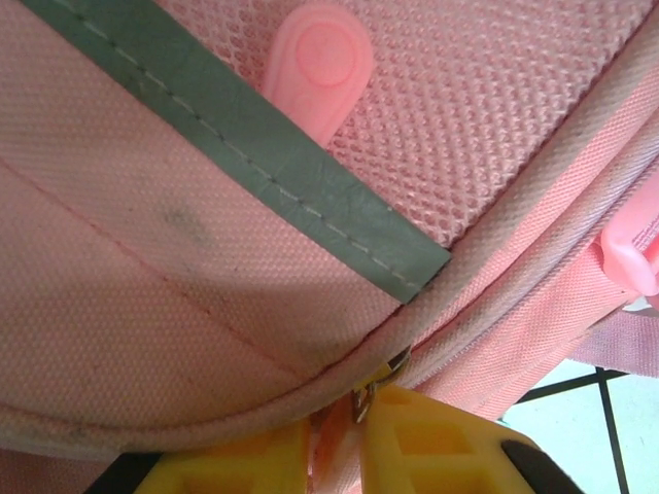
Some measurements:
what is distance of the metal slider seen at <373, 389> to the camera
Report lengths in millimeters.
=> I'd say 77 millimeters.
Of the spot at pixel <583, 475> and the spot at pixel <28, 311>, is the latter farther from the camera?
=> nope
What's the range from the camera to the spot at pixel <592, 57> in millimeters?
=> I'd say 65 millimeters.
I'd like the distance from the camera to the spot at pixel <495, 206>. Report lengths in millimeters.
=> Approximately 70 millimeters.
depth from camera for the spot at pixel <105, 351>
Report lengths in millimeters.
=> 64 millimeters.
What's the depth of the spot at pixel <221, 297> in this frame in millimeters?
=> Somewhere near 68 millimeters.
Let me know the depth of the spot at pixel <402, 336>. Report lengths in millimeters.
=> Around 71 millimeters.
